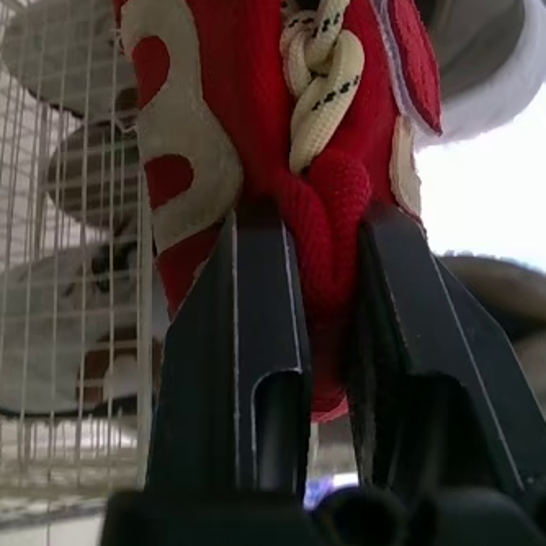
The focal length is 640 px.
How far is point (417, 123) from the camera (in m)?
0.106
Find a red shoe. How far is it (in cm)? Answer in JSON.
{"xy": [275, 36], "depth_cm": 9.1}
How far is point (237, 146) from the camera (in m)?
0.091
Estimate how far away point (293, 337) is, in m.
0.063
